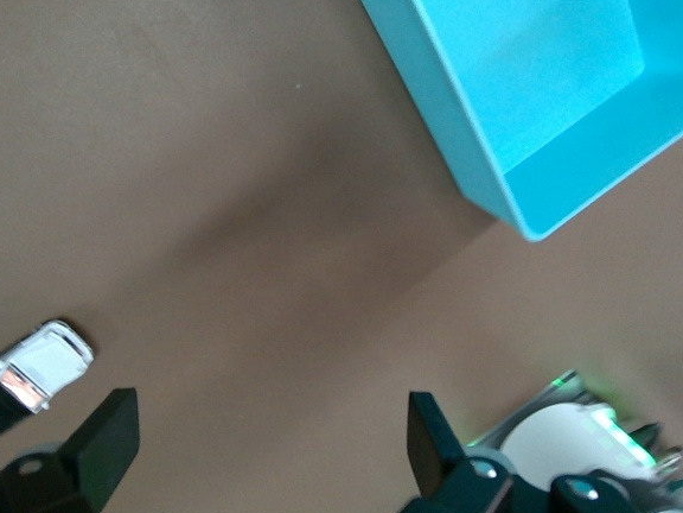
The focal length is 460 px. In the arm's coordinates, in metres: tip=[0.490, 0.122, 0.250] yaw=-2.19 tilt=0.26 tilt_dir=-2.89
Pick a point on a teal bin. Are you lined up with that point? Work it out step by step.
Teal bin: pixel (540, 59)
Spot straight below the gripper: (233, 226)
Offset right in the image ≈ 0.289 m
Offset up in the image ≈ 0.139 m
Image right, in the arm's axes = (cos(yaw), sin(yaw)) = (cos(-2.19), sin(-2.19)) = (-0.580, -0.814)
Image up, in the arm's axes = (-sin(yaw), cos(yaw)) = (0.814, -0.580)
Move = offset right * image right + offset up * image up = 0.289 * (-0.580, -0.814) + 0.139 * (0.814, -0.580) = (-0.054, -0.316) m
New position = tip + move = (0.490, 0.122) + (-0.054, -0.316) = (0.436, -0.194) m
Length of the move = sqrt((-0.054)^2 + (-0.316)^2) = 0.321 m
Lined up (within 0.02 m)? 0.321 >= 0.02, so no
